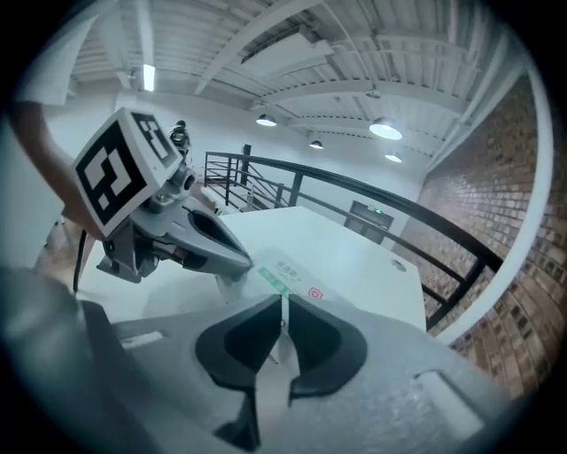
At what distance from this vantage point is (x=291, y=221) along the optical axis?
1.635ft

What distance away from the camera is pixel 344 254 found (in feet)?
1.227

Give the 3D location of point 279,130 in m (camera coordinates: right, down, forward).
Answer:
(-0.188, -3.999, 4.888)

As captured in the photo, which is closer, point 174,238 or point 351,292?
point 174,238

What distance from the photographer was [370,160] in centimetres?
459.6

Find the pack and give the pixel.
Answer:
(288, 275)

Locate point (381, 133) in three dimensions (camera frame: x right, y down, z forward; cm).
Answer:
(158.1, -151.4, 162.5)

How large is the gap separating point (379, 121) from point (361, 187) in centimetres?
168.7

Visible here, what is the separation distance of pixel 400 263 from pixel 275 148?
597.9 cm

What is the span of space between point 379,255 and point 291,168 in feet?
3.222

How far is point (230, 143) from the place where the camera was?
4.015 m

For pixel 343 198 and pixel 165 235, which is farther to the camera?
pixel 343 198

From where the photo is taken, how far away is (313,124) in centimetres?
433.6

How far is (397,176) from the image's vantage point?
405.6cm

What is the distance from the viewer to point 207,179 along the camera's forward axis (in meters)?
3.066

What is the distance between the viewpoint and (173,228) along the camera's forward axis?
0.344 ft

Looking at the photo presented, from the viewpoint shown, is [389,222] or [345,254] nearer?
[345,254]

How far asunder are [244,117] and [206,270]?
551.0cm
